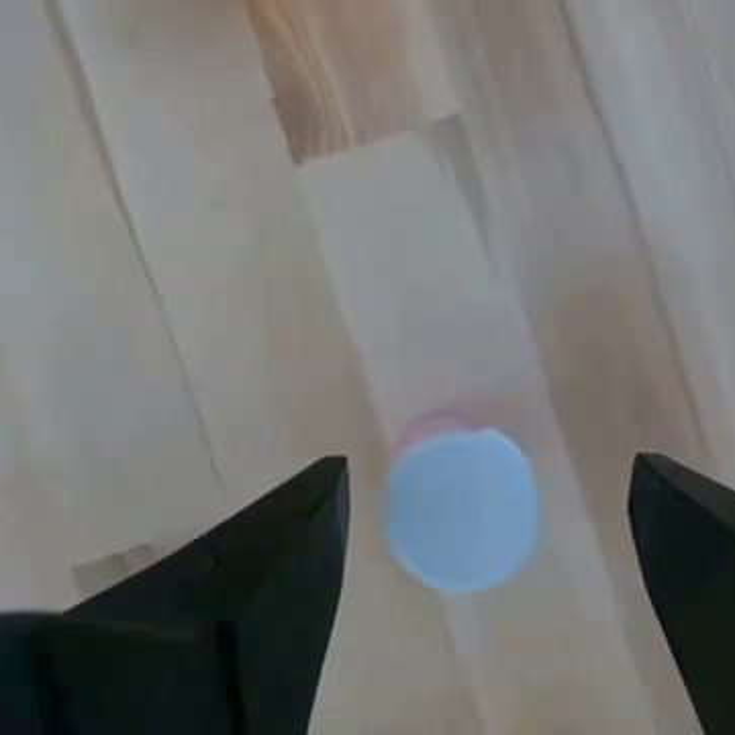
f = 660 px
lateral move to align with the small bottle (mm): left by 6
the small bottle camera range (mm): 108
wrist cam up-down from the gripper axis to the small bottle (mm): down by 5
